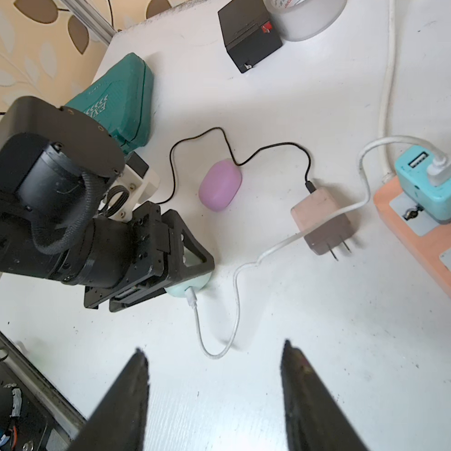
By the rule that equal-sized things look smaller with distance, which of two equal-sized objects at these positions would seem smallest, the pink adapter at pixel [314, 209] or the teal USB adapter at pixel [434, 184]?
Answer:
The pink adapter
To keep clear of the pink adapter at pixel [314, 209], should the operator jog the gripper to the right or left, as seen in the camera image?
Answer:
Left
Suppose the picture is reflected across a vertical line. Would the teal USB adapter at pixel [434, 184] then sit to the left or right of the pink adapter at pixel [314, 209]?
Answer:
Left
